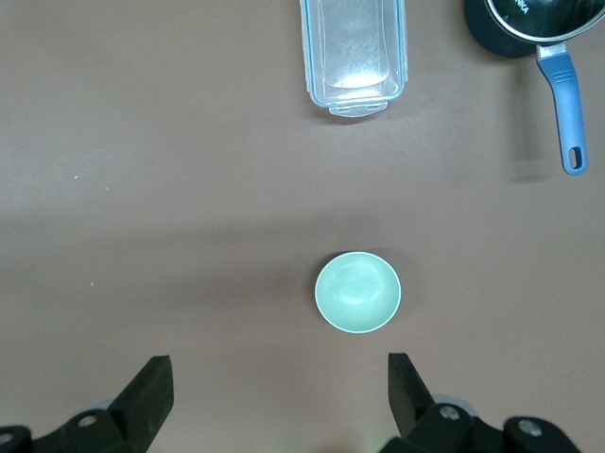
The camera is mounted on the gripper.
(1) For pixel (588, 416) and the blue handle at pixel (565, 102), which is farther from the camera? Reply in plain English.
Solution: Pixel (588, 416).
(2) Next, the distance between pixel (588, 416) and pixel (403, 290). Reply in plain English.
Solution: Around 15.5 inches.
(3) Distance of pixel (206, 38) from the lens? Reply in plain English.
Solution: That's 22.7 inches.
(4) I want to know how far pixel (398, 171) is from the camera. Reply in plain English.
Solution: Somewhere near 23.3 inches.
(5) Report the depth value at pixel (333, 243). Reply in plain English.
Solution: Close to 24.5 inches.
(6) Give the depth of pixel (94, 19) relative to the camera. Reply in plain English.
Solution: Close to 23.0 inches.
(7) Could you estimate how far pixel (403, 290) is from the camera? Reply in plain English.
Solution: 24.7 inches from the camera.
